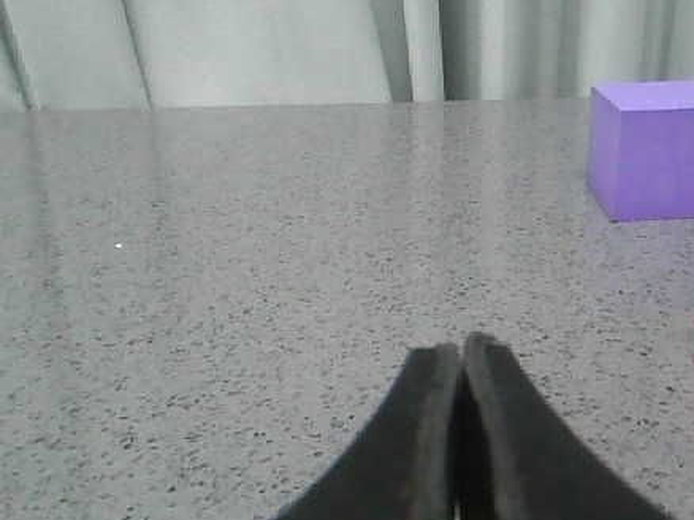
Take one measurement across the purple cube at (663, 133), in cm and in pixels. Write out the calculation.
Physical size ≈ 7.6 cm
Endpoints: (663, 81), (663, 217)
Size in pixels = 217 - 81 = 136 px
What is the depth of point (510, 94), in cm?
65.9
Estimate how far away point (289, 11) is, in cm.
61.1
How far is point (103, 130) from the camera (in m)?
0.574
